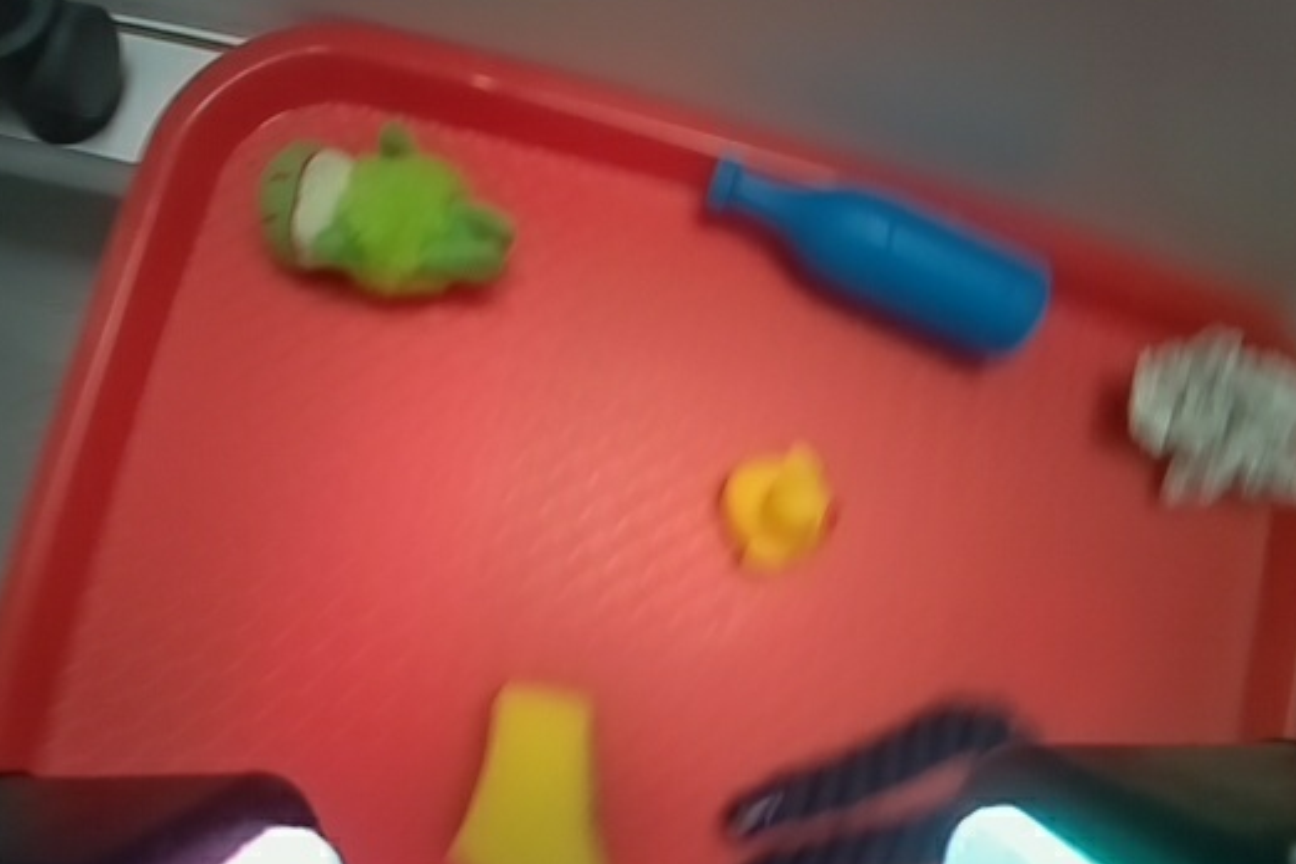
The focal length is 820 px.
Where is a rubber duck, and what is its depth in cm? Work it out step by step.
Pixel: (778, 505)
Edge pixels: (757, 457), (798, 560)
Size in pixels = sqrt((798 - 757)^2 + (560 - 457)^2) = 111 px
Actual size: about 3.5 cm
Depth = focal length * actual size / size in pixels = 820 * 3.5 / 111 = 25.9 cm
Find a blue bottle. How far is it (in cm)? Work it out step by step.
Pixel: (882, 256)
Edge pixels: (711, 184), (1038, 324)
Size in pixels = sqrt((1038 - 711)^2 + (324 - 184)^2) = 356 px
Actual size: about 11.2 cm
Depth = focal length * actual size / size in pixels = 820 * 11.2 / 356 = 25.8 cm
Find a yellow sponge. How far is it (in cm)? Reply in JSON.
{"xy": [532, 795], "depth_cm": 22.0}
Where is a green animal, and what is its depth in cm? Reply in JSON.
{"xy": [381, 214], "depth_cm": 23.1}
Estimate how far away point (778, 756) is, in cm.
25.5
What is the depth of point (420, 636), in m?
0.25
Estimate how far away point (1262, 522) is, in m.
0.28
